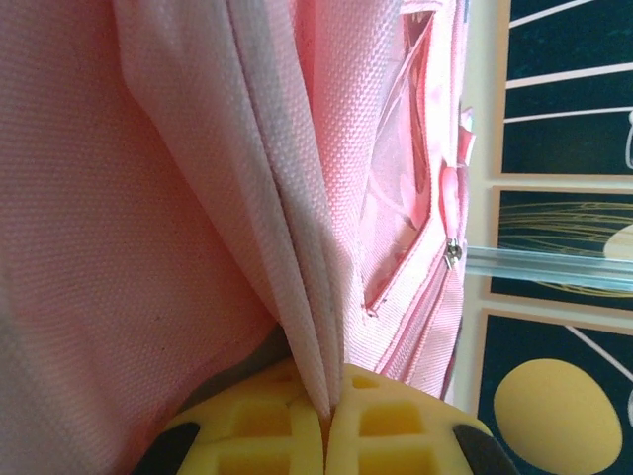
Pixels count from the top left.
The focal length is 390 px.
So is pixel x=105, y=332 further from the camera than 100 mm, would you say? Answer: nope
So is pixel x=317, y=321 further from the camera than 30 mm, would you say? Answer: yep
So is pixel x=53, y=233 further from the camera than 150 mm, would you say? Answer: nope
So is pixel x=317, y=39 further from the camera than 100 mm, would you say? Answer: nope
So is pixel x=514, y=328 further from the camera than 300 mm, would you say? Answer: yep
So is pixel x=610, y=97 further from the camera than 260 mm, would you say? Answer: yep
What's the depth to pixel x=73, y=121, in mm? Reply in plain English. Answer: I'd say 62 mm.
